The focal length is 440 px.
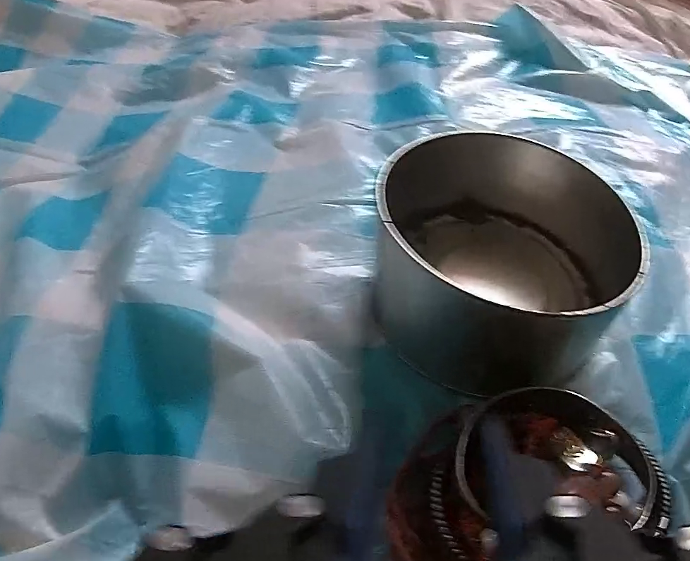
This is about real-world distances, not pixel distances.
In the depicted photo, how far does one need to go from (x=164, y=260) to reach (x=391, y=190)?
0.10 metres

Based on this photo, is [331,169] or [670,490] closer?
[670,490]

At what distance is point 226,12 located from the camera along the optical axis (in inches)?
18.05

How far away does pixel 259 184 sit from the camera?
222 mm

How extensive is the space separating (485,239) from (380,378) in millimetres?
77

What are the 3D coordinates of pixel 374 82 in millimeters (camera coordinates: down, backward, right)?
(-155, -315, 17)

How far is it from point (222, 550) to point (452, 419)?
0.09 m

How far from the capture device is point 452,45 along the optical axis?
0.36 meters

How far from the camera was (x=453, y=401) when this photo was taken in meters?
0.14

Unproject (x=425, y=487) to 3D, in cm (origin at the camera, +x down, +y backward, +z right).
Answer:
(5.8, -11.1, 2.1)

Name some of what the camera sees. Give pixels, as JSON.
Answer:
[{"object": "metal bangle", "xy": [564, 463]}]

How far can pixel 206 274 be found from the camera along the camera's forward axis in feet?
0.57

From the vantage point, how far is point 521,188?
176 mm

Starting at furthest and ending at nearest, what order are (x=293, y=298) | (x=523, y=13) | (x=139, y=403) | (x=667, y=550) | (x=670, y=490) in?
(x=523, y=13) > (x=293, y=298) > (x=139, y=403) > (x=670, y=490) > (x=667, y=550)

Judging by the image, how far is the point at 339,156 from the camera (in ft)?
0.77

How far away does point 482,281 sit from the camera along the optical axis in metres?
0.17

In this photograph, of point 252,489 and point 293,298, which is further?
point 293,298

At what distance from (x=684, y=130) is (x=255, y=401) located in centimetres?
35.9
